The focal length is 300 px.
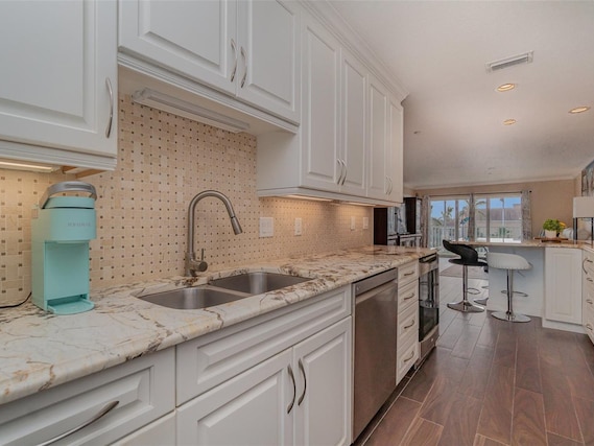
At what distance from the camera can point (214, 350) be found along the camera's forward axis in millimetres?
820

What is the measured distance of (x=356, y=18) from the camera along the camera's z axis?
1.81 meters

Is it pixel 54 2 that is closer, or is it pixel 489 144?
pixel 54 2

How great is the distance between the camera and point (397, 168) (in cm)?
280

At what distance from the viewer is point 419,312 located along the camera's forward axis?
7.64 ft

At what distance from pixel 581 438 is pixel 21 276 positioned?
8.95ft

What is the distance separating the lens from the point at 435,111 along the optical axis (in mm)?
3300

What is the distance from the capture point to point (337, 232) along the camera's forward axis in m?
2.67

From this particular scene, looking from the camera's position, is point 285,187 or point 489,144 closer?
point 285,187

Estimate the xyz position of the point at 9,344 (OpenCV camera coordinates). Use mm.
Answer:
(-605, 255, 630)

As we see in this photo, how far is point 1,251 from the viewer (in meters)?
0.93

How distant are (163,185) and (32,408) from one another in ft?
3.20

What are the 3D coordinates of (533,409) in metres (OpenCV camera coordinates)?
(1.48, 1.17, 1.92)

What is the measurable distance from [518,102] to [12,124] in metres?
3.85

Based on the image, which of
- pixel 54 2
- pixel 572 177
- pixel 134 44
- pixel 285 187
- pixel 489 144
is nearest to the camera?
pixel 54 2

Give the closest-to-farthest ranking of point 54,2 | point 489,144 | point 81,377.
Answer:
point 81,377
point 54,2
point 489,144

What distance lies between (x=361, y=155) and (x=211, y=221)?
1.20 meters

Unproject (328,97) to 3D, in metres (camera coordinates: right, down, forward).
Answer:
(0.19, -0.75, 1.83)

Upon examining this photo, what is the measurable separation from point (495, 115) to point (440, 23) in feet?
6.81

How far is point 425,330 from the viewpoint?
2.46 metres

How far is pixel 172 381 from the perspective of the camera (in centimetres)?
72

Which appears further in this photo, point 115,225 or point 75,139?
point 115,225

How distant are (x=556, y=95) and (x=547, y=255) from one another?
1679 mm
